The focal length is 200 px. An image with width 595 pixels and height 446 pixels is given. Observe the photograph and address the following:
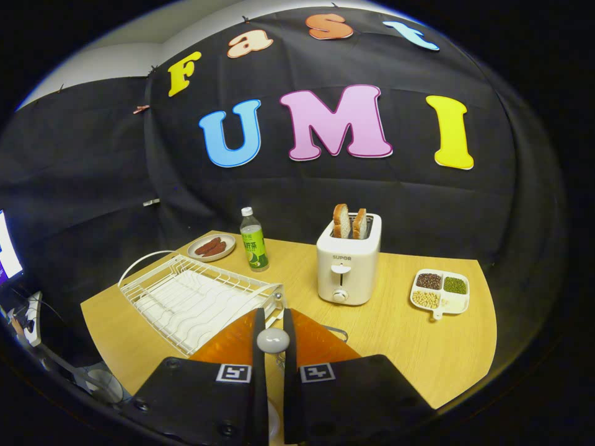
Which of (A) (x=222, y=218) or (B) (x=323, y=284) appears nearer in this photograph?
(B) (x=323, y=284)

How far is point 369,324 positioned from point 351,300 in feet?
0.24

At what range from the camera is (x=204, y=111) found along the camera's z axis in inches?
28.00

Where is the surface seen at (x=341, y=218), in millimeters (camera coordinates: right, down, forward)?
(95, -12, 428)

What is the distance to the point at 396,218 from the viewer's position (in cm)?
63.1

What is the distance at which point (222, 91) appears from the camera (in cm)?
64.8

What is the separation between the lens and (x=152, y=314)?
14.69 inches

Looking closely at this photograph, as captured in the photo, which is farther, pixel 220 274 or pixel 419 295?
pixel 220 274

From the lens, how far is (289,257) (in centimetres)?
65.1

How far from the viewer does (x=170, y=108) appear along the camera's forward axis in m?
0.76

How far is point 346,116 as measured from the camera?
554 mm

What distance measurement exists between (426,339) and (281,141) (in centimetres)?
75.8

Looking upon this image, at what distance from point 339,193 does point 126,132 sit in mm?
1183

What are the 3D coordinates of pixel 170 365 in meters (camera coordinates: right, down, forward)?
(-0.048, 0.064, 0.048)

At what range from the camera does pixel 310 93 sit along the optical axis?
554 mm

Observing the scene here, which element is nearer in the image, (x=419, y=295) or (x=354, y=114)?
(x=419, y=295)

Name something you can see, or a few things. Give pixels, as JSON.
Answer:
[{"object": "spoon", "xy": [273, 340]}]

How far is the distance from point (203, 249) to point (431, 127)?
37.23 inches
